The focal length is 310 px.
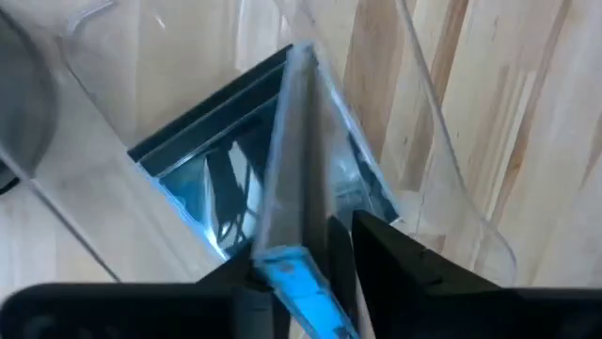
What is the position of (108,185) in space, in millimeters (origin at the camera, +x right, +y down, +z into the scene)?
(-125, 8, 194)

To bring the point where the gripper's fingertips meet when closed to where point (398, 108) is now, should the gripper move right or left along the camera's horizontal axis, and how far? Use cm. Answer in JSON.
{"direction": "right", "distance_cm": 6.4}

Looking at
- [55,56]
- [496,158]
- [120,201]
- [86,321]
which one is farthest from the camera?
[496,158]

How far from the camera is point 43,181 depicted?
184mm

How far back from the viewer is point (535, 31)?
0.255 meters

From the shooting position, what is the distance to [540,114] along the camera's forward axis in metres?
0.277

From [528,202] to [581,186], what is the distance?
0.071 meters

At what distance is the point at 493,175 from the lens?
27.9 cm

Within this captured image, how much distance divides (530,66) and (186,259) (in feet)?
1.066

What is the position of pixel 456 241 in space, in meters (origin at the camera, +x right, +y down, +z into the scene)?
(0.145, 0.065, 0.286)

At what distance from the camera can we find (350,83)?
0.223 meters

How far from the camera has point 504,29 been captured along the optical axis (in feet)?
0.811

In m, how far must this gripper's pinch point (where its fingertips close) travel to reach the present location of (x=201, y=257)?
0.146

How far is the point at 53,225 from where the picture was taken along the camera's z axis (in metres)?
0.190

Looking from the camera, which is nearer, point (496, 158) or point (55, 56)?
point (55, 56)

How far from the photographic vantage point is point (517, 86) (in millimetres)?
263

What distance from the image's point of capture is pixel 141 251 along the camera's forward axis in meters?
0.209

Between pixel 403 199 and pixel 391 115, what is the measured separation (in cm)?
7.2

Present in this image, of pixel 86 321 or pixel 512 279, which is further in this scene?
pixel 512 279

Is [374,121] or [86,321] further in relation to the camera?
[374,121]

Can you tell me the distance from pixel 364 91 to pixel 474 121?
0.353 feet

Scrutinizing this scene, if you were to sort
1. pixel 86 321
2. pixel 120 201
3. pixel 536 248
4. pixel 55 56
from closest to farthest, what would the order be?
pixel 86 321, pixel 55 56, pixel 120 201, pixel 536 248

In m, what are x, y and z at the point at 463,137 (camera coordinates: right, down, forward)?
(0.138, -0.031, 0.261)

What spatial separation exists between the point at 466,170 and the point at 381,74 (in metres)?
0.119

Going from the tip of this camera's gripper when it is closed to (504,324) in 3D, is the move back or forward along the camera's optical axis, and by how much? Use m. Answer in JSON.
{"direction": "back", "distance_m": 0.070}

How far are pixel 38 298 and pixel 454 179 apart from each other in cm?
28.7

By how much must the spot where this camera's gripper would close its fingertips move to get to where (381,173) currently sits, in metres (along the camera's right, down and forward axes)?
(0.053, -0.018, 0.138)
